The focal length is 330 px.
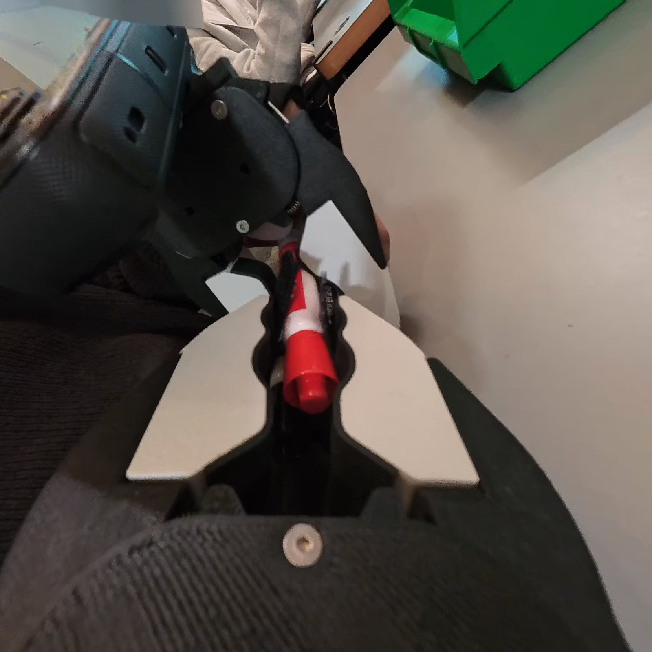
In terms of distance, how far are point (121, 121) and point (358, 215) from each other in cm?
9.5

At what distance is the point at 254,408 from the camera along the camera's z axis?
0.255 ft

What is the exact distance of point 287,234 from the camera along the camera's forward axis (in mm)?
177

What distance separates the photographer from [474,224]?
0.656 feet

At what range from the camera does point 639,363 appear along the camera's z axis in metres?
0.120

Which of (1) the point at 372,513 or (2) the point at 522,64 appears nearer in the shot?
(1) the point at 372,513

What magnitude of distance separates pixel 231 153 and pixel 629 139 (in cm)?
18.1

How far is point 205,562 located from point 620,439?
0.130 meters

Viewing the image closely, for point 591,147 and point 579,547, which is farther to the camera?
point 591,147

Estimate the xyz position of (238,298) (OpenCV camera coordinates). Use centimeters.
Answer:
(-4.6, -1.4, 16.5)

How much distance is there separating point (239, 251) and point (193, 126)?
0.055 m

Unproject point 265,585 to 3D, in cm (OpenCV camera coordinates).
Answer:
(-0.9, 3.6, 4.6)

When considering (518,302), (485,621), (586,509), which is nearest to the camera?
(485,621)

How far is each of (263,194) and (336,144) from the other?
51.7 cm

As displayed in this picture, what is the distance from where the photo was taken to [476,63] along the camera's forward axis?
212mm

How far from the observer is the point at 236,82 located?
11.2 centimetres

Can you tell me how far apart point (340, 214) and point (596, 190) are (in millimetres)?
121

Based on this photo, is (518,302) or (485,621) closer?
(485,621)

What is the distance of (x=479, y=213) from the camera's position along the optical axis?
20.2 cm

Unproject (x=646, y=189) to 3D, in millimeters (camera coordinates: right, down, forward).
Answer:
(132, -57, 145)

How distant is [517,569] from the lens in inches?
2.16

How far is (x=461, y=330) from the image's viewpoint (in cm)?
17.2

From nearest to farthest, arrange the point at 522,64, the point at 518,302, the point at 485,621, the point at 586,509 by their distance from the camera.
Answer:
the point at 485,621
the point at 586,509
the point at 518,302
the point at 522,64
